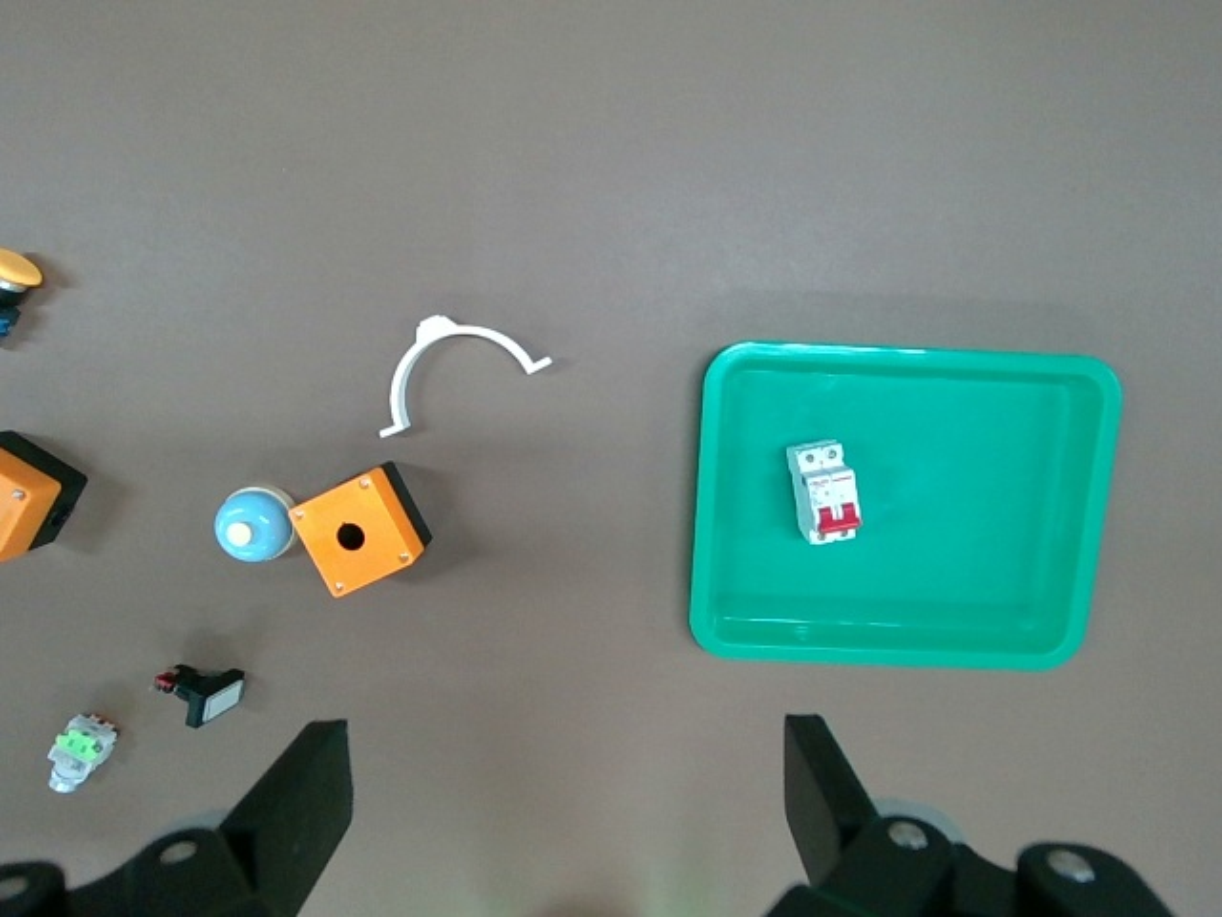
(1) teleop here, will the green tray fit between the pads at 64 centimeters open? Yes or no?
Solution: Yes.
(2) How far is the green tray from where the picture was taken? A rough figure will do.
Solution: Maybe 64 centimeters.
